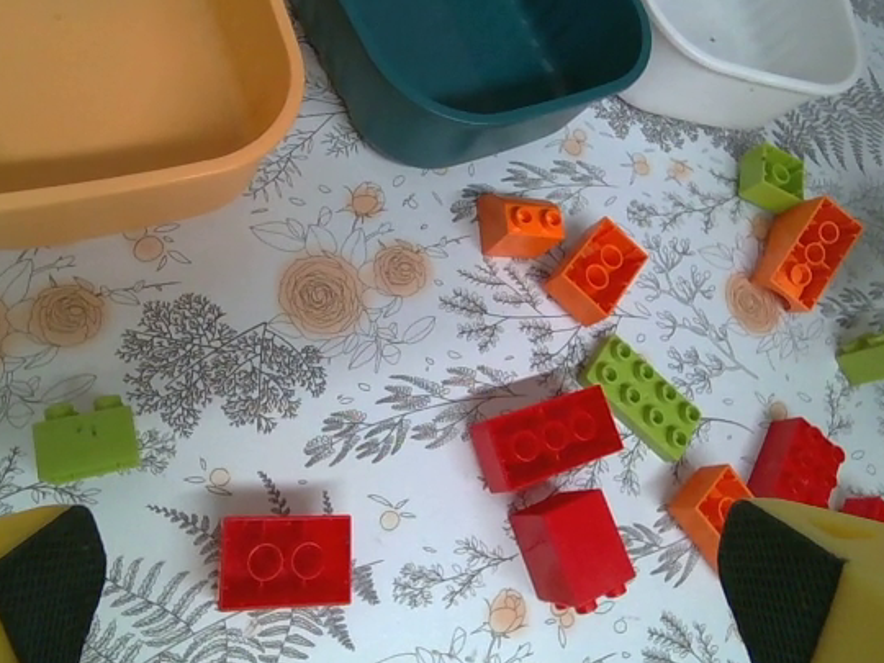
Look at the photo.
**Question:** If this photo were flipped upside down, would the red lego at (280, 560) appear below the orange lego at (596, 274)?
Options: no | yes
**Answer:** no

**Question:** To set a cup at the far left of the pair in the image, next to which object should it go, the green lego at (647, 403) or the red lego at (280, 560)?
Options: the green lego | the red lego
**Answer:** the red lego

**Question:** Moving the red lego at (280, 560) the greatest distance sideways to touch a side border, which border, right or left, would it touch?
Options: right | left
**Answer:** right

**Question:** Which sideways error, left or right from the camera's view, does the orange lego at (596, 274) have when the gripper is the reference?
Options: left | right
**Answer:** right

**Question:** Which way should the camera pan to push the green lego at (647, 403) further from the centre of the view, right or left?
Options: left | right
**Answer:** left

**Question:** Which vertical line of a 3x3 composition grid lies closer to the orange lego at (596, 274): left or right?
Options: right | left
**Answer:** right

